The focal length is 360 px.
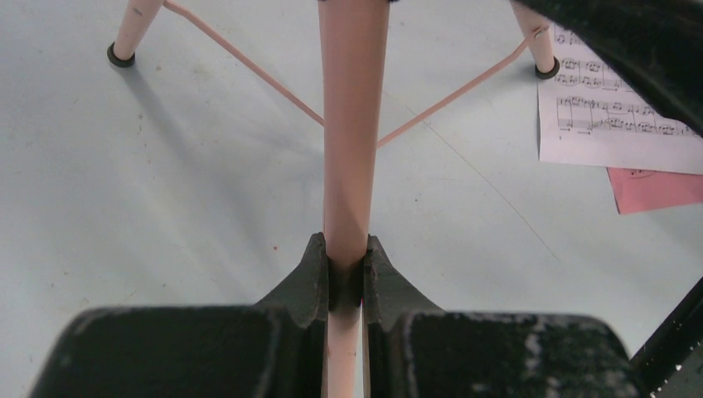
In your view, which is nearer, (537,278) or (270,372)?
(270,372)

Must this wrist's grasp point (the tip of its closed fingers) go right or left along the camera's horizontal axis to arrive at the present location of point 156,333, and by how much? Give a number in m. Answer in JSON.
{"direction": "left", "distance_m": 0.017}

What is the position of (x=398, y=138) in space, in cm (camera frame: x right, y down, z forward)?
(3.9, -5.4, 31.6)

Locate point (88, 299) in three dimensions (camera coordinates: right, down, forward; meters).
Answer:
(-0.210, 0.079, 0.278)

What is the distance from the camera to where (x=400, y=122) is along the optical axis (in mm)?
318

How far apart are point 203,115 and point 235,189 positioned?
7.3 cm

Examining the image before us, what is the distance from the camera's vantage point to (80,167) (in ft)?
0.974

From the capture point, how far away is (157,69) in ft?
1.038

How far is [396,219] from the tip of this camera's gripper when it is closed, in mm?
158

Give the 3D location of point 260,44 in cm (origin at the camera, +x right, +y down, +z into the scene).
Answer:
(-8.6, -14.2, 32.6)

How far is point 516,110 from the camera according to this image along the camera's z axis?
1.069ft

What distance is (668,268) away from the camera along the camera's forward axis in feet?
1.010

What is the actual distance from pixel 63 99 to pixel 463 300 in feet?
1.257

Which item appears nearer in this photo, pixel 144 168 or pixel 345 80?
pixel 345 80

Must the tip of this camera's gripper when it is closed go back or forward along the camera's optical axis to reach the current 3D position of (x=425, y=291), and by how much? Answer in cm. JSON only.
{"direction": "forward", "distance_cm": 14.4}

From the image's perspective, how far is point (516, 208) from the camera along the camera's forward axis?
0.310m

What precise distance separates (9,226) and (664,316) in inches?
21.57

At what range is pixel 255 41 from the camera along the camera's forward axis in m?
0.326

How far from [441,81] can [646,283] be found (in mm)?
251

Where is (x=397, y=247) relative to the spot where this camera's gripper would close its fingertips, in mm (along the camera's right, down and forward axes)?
(38, 21, 149)

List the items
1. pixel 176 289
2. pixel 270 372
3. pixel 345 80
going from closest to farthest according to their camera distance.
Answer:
pixel 270 372
pixel 345 80
pixel 176 289

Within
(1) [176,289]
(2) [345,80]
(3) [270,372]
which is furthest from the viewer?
(1) [176,289]

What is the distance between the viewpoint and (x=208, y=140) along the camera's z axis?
1.007ft

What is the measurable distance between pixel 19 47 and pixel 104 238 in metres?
0.192

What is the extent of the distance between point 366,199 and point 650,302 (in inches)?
13.01

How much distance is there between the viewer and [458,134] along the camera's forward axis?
0.319m

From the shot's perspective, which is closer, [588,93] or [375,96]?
[375,96]
